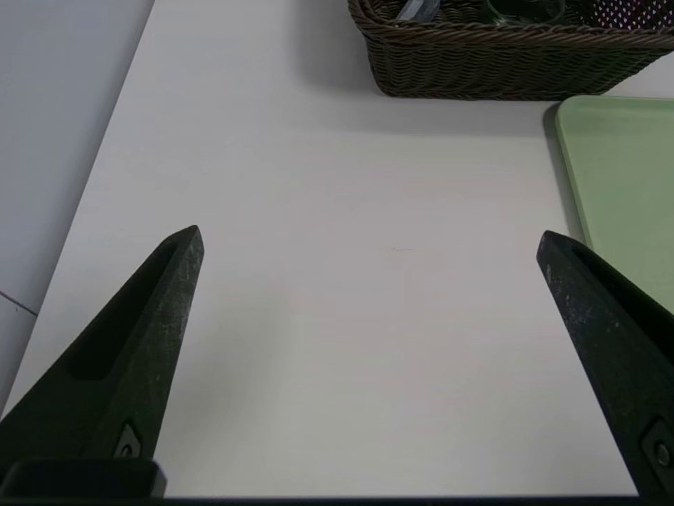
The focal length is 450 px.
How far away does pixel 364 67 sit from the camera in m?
0.469

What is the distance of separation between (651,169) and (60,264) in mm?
512

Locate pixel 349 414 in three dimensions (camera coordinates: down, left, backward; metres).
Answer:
(0.109, -0.008, -0.304)

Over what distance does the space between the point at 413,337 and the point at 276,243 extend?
13.0cm

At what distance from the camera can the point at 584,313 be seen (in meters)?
0.102

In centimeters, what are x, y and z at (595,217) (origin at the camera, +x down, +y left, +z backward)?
(-3.0, -21.8, -38.1)

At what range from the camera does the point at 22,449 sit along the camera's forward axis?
62mm

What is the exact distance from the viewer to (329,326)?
333mm

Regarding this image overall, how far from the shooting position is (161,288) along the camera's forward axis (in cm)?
9.5

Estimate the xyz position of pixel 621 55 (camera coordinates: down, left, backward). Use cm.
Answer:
(-16.2, -23.4, -37.1)

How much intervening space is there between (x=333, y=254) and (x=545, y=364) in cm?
17.6

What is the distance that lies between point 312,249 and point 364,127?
0.141 metres

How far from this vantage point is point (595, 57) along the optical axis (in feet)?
1.229

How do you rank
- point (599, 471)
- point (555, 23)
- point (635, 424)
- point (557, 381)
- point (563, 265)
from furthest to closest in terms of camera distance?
point (555, 23) → point (557, 381) → point (599, 471) → point (563, 265) → point (635, 424)

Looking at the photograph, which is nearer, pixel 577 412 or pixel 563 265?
pixel 563 265

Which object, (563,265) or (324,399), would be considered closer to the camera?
(563,265)

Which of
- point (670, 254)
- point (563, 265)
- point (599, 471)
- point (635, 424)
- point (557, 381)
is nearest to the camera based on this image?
point (635, 424)

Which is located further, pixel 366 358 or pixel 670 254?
pixel 670 254

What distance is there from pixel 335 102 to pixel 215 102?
0.117m

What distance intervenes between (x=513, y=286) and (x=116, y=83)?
1.386 feet

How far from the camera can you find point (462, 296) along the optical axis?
0.347 meters

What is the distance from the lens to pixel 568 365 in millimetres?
323

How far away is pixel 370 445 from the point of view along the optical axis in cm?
29.4
